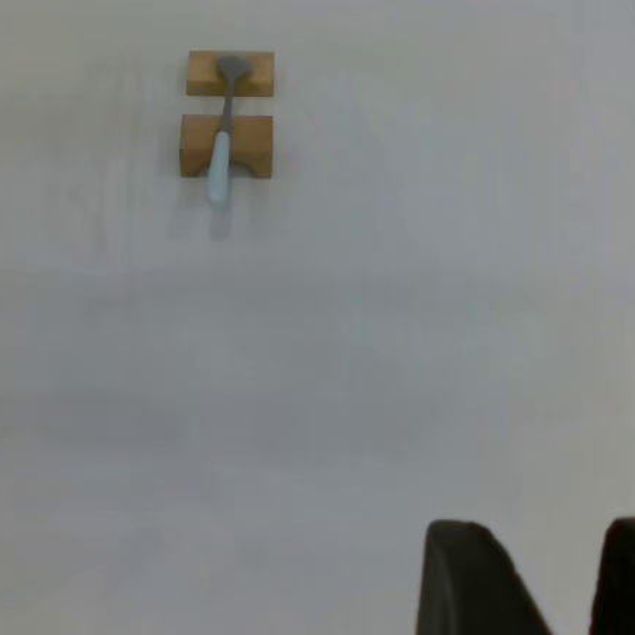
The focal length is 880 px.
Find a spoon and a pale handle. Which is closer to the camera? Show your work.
Spoon: pixel (233, 67), depth ≈ 62.7 cm
Pale handle: pixel (217, 190), depth ≈ 55.3 cm
Compare the depths: 55.3 < 62.7
Answer: pale handle
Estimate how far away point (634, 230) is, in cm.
56.4
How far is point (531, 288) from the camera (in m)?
0.545
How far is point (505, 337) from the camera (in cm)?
52.7
